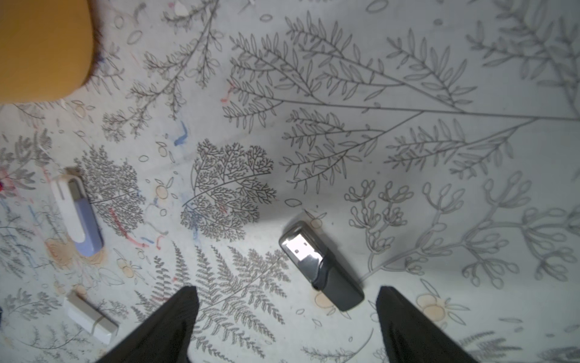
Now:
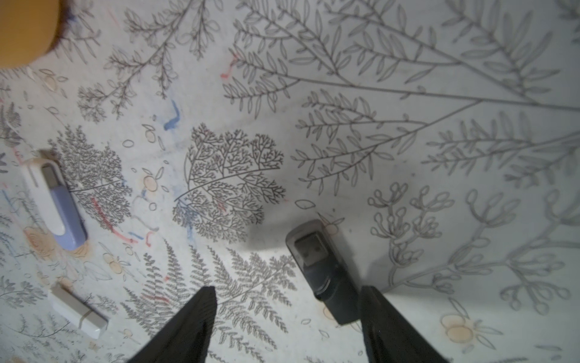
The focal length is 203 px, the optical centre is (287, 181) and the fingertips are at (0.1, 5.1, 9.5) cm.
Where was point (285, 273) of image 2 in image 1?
[280, 266]
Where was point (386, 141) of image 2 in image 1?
[354, 146]
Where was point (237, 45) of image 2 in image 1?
[233, 76]
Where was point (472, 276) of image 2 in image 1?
[436, 257]
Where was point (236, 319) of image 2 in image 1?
[237, 315]
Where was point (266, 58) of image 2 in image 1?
[256, 86]
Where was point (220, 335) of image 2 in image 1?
[223, 332]
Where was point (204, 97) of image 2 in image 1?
[207, 118]
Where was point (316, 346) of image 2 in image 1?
[310, 336]
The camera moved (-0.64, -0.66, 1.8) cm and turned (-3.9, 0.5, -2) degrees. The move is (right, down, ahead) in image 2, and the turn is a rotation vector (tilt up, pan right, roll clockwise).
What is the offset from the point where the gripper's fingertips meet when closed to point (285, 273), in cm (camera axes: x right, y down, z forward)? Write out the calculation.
Same point in image 1: (280, 266)
Lens distortion: small
Corrected for the turn = (280, 266) rotated by (3.9, -0.5, 2) degrees = (276, 250)
Disparity in y = 250 − 273 = -23 px
Pixels from centre = 250 − 181 = 69 px
Depth = (focal length × move down − pixels from centre × move ahead) / disparity = (203 × (-0.66) − 69 × 1.8) / (-23) = (-133.98 − 124.2) / (-23) = -258.18 / (-23) = 11.2 cm
Right of the camera ≈ -0.1 cm
Down from the camera ≈ 4.7 cm
From the fingertips = (right, down, depth) − fingertips = (-0.1, 4.7, 11.2) − (0.1, 5.1, 9.5) = (-0.2, -0.4, 1.7) cm
If I closed now, would that point be between the fingertips? no
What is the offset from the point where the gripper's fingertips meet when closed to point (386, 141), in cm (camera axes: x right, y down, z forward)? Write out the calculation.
Same point in image 1: (354, 146)
Lens distortion: small
Corrected for the turn = (354, 146) rotated by (3.9, -0.5, 2) degrees = (354, 134)
Disparity in x = 354 − 386 = -32 px
Pixels from centre = 354 − 287 = 67 px
Depth = (focal length × move right − pixels from centre × move ahead) / disparity = (203 × (-0.64) − 67 × 1.8) / (-32) = (-129.92 − 120.6) / (-32) = -250.52 / (-32) = 7.8 cm
Right of the camera = (x − centre x) × depth / focal length = (386 − 287) × 7.8 / 203 = 3.8 cm
Down from the camera = (y − centre y) × depth / focal length = (141 − 181) × 7.8 / 203 = -1.5 cm
From the fingertips = (right, down, depth) − fingertips = (3.8, -1.5, 7.8) − (0.1, 5.1, 9.5) = (3.7, -6.6, -1.7) cm
If I closed now, would that point be between the fingertips? no
